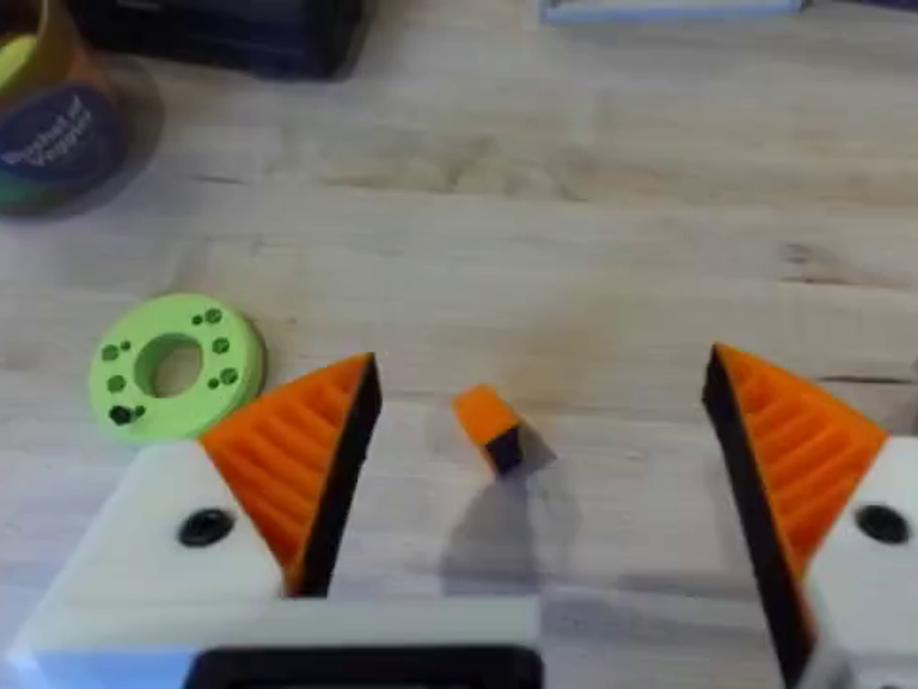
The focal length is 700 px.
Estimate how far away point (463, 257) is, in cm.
42.2
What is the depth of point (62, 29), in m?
0.377
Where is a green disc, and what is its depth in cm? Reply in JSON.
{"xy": [174, 322], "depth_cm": 38.9}
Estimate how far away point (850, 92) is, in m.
0.465
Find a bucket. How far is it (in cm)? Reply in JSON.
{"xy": [14, 154], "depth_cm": 38.0}
